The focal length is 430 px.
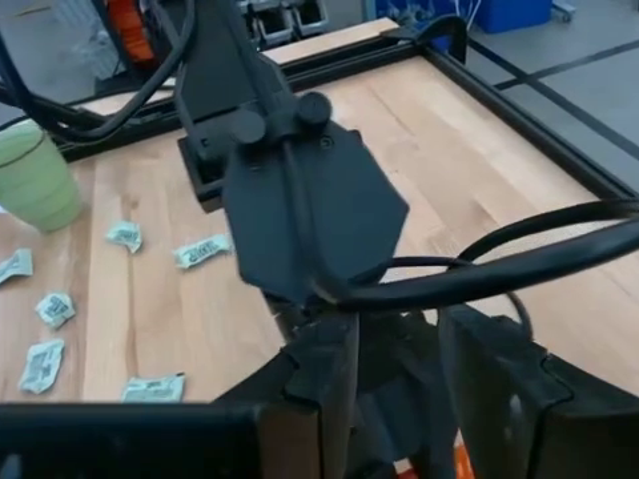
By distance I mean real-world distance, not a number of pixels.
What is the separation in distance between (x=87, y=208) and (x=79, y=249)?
7.4cm

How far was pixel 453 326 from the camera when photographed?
0.090 m

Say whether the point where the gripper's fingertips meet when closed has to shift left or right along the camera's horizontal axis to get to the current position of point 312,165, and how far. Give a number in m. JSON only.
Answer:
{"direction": "left", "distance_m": 0.022}

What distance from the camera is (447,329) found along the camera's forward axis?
3.76 inches

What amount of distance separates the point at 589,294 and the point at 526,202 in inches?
4.83

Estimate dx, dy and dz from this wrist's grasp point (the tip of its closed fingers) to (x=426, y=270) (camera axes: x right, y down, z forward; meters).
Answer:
(0.085, 0.011, 0.304)

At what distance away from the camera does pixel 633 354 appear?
31.8cm

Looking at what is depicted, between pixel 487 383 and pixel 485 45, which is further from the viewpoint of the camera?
pixel 485 45

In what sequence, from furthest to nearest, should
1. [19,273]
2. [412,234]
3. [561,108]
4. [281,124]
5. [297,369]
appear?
[561,108] → [19,273] → [412,234] → [281,124] → [297,369]

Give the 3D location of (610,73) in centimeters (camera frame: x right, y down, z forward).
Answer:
(143.5, -81.9, 199.8)

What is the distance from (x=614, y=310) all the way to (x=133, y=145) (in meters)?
0.640

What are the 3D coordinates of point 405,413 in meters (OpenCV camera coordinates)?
(0.034, 0.069, 0.169)

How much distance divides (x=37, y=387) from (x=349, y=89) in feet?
1.766

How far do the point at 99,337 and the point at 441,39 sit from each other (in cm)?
65.5

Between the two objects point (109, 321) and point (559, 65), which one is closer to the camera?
point (109, 321)

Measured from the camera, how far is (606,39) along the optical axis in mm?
2225

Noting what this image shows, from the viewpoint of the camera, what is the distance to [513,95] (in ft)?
6.563

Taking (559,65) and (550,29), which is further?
(550,29)

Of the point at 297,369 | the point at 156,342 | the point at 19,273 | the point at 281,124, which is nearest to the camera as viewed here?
the point at 297,369

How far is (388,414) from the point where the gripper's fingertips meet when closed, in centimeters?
7.9

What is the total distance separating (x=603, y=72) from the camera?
200.8 cm

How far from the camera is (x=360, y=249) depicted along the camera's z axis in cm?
15.0

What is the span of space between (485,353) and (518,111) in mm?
539

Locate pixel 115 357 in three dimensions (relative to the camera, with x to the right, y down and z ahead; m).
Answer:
(-0.186, 0.108, 0.409)

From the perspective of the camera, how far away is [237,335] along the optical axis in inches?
15.74

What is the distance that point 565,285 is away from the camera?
0.370 m

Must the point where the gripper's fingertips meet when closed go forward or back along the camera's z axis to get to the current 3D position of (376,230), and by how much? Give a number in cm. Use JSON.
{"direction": "forward", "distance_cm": 4.4}
